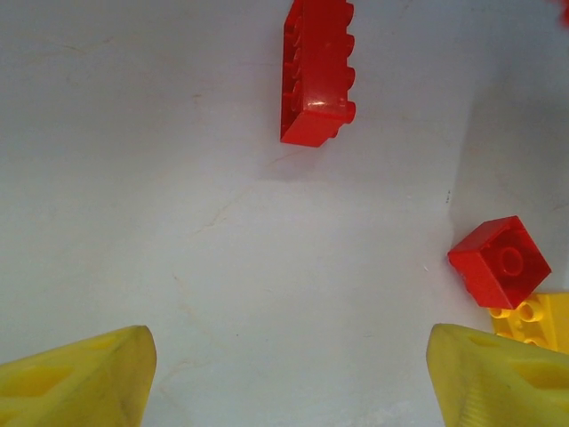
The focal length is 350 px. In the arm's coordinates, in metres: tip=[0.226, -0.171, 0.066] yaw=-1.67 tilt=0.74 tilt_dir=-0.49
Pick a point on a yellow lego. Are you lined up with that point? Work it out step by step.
Yellow lego: pixel (532, 321)
Going straight down, the gripper lands at: (249, 326)
Error right in the picture ≈ 0.121 m
Error up in the picture ≈ 0.000 m
Picture right, in the arm's axes = (cos(yaw), sin(yaw)) = (cos(-1.67), sin(-1.67)) = (-0.099, -0.995)
Picture up, in the arm's axes = (-sin(yaw), cos(yaw)) = (0.995, -0.099)
Move = error right * picture right + error up * picture up = 0.121 * (-0.099, -0.995) + 0.000 * (0.995, -0.099) = (-0.012, -0.120) m
New position = tip + move = (0.226, -0.171) + (-0.012, -0.120) = (0.214, -0.291) m
Distance to move = sqrt((-0.012)^2 + (-0.120)^2) = 0.121 m
Lined up (within 0.02 m)? 0.121 >= 0.02, so no
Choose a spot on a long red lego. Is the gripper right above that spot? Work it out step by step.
Long red lego: pixel (317, 76)
Going straight down, the gripper lands at: (249, 326)
Error right in the picture ≈ 0.019 m
Error up in the picture ≈ 0.096 m
Picture right, in the arm's axes = (cos(yaw), sin(yaw)) = (cos(-1.67), sin(-1.67)) = (-0.099, -0.995)
Picture up, in the arm's axes = (-sin(yaw), cos(yaw)) = (0.995, -0.099)
Move = error right * picture right + error up * picture up = 0.019 * (-0.099, -0.995) + 0.096 * (0.995, -0.099) = (0.094, -0.028) m
New position = tip + move = (0.226, -0.171) + (0.094, -0.028) = (0.320, -0.199) m
Distance to move = sqrt(0.094^2 + (-0.028)^2) = 0.098 m
Lined up (within 0.02 m)? 0.098 >= 0.02, so no
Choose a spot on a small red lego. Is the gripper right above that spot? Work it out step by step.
Small red lego: pixel (500, 261)
Going straight down, the gripper lands at: (249, 326)
Error right in the picture ≈ 0.108 m
Error up in the picture ≈ 0.026 m
Picture right, in the arm's axes = (cos(yaw), sin(yaw)) = (cos(-1.67), sin(-1.67)) = (-0.099, -0.995)
Picture up, in the arm's axes = (-sin(yaw), cos(yaw)) = (0.995, -0.099)
Move = error right * picture right + error up * picture up = 0.108 * (-0.099, -0.995) + 0.026 * (0.995, -0.099) = (0.015, -0.110) m
New position = tip + move = (0.226, -0.171) + (0.015, -0.110) = (0.241, -0.281) m
Distance to move = sqrt(0.015^2 + (-0.110)^2) = 0.111 m
Lined up (within 0.02 m)? 0.111 >= 0.02, so no
